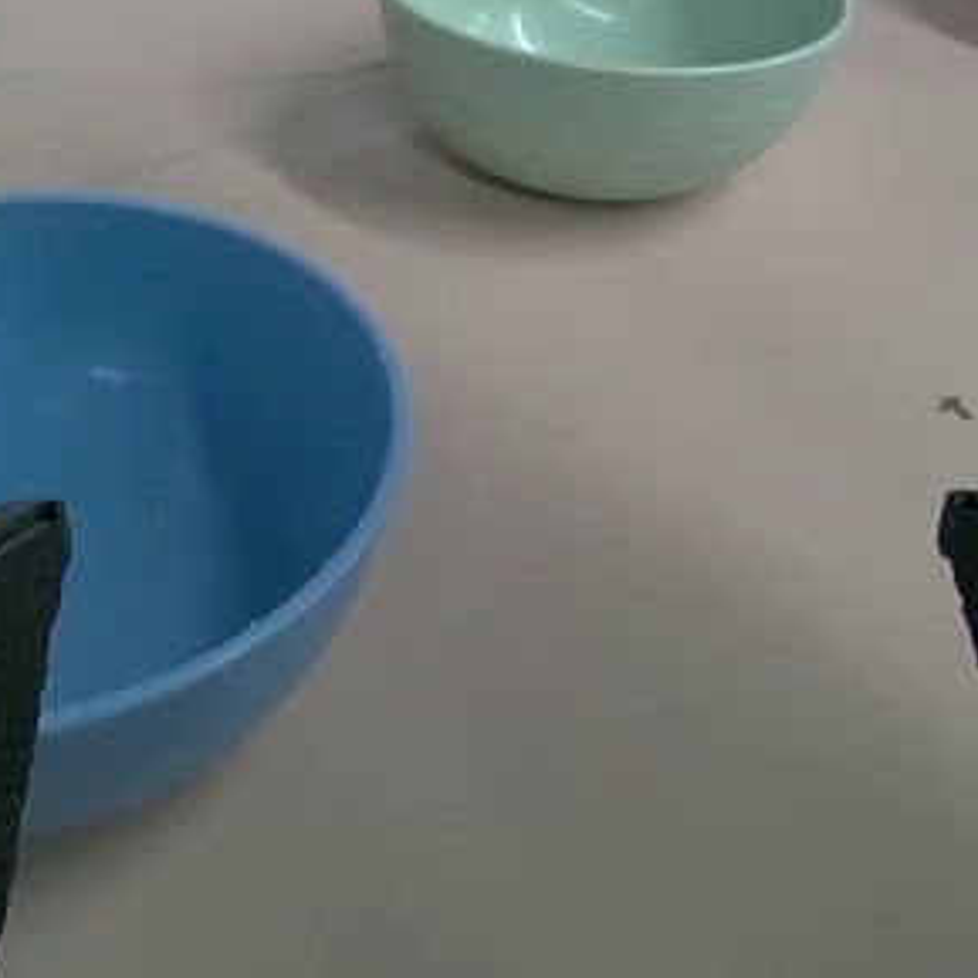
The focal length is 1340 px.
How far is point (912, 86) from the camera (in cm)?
44.7
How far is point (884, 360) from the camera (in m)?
0.323
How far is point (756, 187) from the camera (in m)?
0.383
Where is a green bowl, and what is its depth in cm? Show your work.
Location: (563, 82)
Edges: (394, 49), (834, 49)
Apparent span = 834 − 394 = 440 px
Real span ≈ 10.9 cm
Depth = focal length × real span ÷ apparent span = 1340 × 10.9 ÷ 440 = 33.2 cm
